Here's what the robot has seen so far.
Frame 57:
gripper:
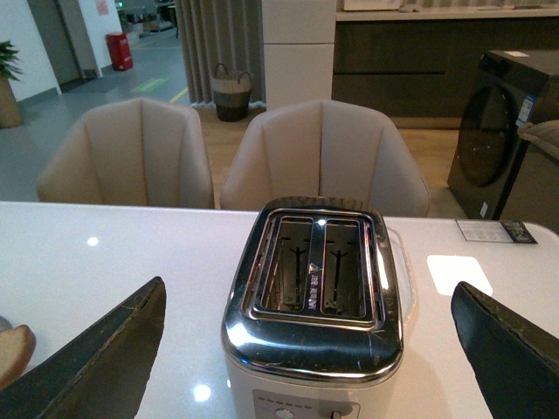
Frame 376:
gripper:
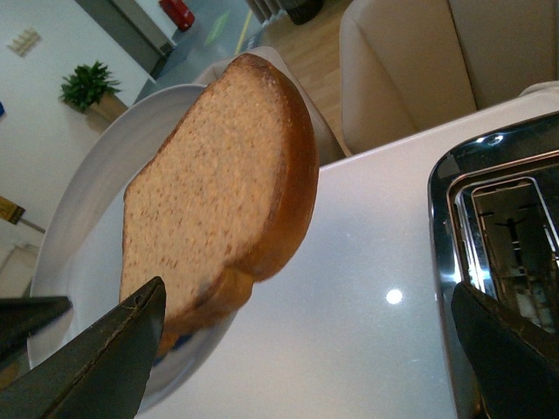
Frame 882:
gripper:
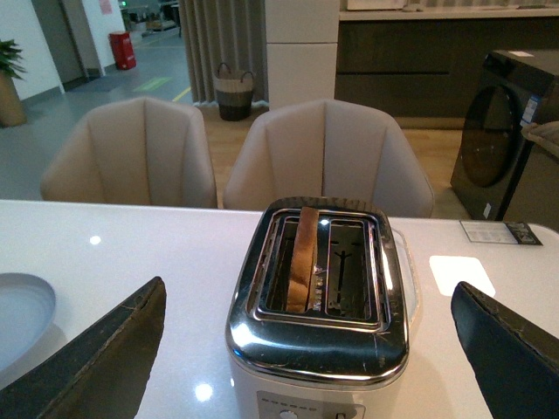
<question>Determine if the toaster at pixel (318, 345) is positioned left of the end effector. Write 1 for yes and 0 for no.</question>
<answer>0</answer>
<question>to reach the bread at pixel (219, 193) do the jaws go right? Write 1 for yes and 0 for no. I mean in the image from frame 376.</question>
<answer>0</answer>
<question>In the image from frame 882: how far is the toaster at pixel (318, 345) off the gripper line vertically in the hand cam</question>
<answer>Estimate: 15.0 cm down.</answer>
